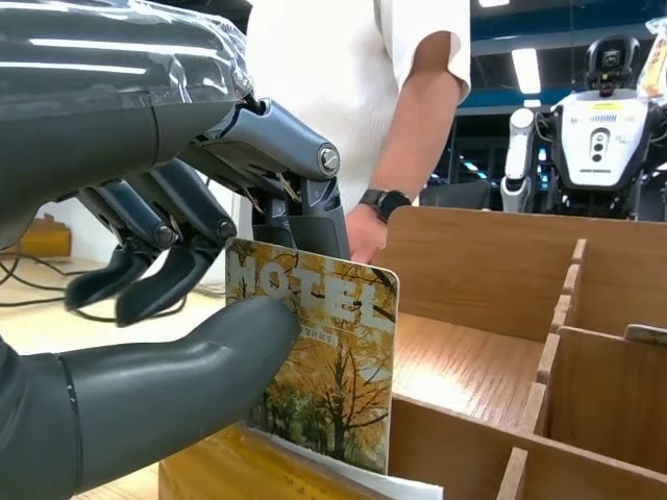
If I'm looking through this camera, how far away is the spot at <426, 439>?
(A) 23 cm
(B) 43 cm
(C) 12 cm
(D) 80 cm
C
distance camera the spot at <409, 289>
(A) 40 cm
(B) 25 cm
B
what depth is the spot at <435, 417> at
(A) 12 cm
(B) 21 cm
(C) 38 cm
A
Measure how much further back the spot at <539, 129> is relative to the spot at <478, 449>.
(A) 185 cm
(B) 42 cm
(C) 89 cm
A
